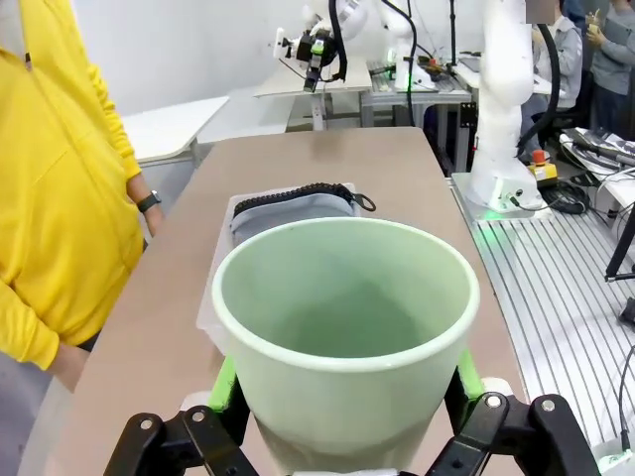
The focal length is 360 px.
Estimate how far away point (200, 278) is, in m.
0.569
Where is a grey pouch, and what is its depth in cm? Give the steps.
Position in the image: (316, 200)
Endpoints: (230, 225), (356, 193)
Size in pixels = sqrt((356 - 230)^2 + (225 - 193)^2) = 130 px
Real size: about 20.3 cm
Distance from the camera = focal length * real size / size in pixels = 360 * 20.3 / 130 = 56.2 cm
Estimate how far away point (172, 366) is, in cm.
44.1
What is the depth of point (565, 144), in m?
0.910
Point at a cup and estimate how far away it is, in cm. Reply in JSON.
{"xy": [347, 314], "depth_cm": 14.8}
